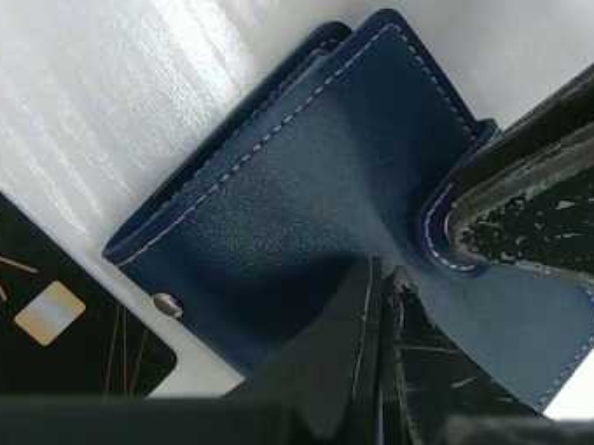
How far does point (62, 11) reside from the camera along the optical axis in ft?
0.446

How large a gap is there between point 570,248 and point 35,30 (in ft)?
0.364

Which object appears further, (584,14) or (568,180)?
(584,14)

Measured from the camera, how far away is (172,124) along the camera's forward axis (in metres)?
0.146

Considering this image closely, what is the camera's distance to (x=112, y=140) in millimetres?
142

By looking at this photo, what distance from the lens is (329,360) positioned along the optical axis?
0.303 ft

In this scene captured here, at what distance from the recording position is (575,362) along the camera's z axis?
0.175 meters

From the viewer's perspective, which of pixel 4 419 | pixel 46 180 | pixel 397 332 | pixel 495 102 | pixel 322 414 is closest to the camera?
pixel 4 419

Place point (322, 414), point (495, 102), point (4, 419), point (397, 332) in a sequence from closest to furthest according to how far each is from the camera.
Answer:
point (4, 419) → point (322, 414) → point (397, 332) → point (495, 102)

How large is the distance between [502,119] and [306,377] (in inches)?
4.52

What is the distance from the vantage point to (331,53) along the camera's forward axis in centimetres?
14.5

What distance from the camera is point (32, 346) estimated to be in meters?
0.141

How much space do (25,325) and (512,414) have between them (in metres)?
0.101

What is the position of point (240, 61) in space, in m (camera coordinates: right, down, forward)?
(-0.012, -0.035, 0.150)

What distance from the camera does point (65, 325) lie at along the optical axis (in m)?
0.143

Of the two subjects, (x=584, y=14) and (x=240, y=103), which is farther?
(x=584, y=14)

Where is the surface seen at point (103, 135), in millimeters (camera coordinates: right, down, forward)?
(-38, -18, 142)

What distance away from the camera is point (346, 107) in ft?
0.480

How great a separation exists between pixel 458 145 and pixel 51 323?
9.5 centimetres

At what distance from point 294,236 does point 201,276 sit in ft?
0.068

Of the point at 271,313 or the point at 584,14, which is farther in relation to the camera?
the point at 584,14

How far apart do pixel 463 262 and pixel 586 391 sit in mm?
78

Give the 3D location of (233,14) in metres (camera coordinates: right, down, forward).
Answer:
(-0.014, -0.045, 0.148)
